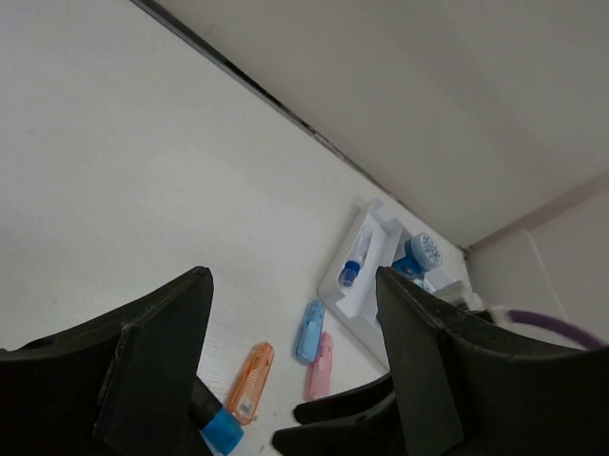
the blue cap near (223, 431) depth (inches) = 12.3
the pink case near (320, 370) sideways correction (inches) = right: 0.8
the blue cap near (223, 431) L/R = left
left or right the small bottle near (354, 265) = right
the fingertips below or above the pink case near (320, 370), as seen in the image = above
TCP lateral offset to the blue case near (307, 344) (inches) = right: 0.3
